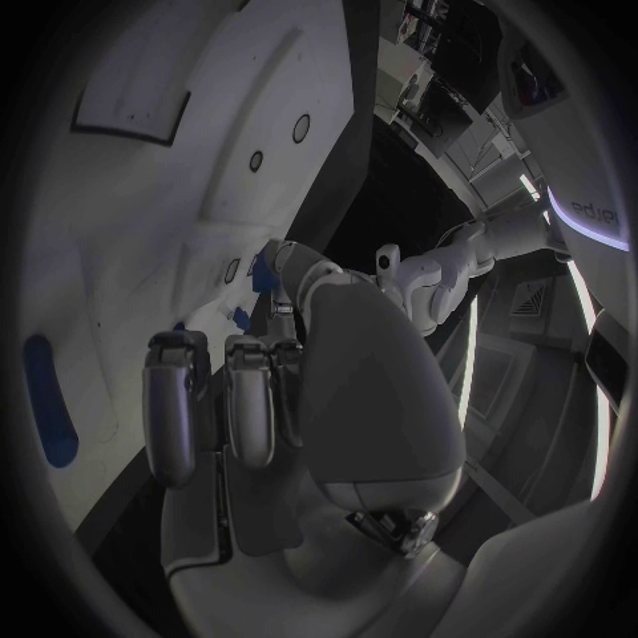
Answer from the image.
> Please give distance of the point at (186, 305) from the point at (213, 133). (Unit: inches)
4.2 inches
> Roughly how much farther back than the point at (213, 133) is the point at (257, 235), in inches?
Looks like 4.1 inches.
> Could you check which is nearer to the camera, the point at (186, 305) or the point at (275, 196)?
It's the point at (186, 305).
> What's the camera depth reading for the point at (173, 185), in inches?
I'd estimate 2.6 inches.
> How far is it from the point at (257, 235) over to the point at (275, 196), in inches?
The distance is about 1.5 inches.
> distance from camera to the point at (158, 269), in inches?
Its depth is about 3.3 inches.
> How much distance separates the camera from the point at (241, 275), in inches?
Somewhere near 7.3 inches.
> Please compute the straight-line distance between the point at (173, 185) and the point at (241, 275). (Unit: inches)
Somewhere around 4.8 inches.
